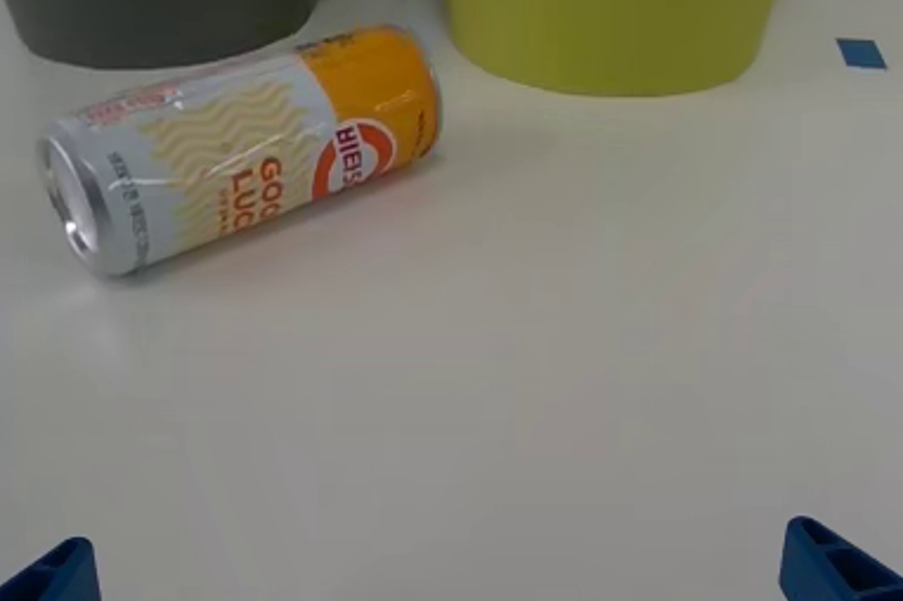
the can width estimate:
55 millimeters.
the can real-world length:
139 millimeters.
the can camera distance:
278 millimeters.
